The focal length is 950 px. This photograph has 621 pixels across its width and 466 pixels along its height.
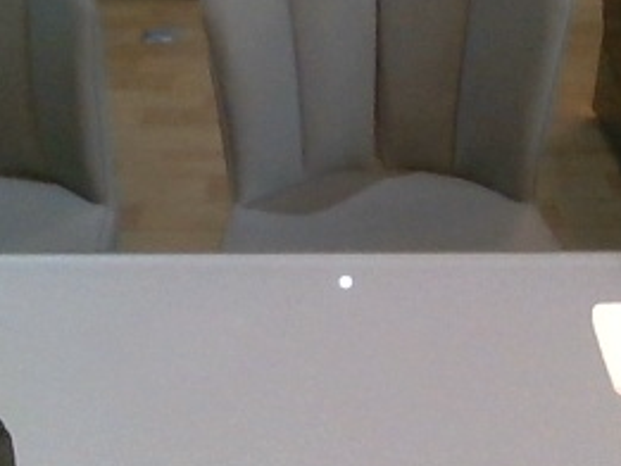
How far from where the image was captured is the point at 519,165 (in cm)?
129.3

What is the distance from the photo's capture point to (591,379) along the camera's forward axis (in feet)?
2.12

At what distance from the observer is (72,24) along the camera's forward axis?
4.066ft

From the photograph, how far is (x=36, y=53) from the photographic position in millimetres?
1280

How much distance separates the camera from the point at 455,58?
1271 millimetres
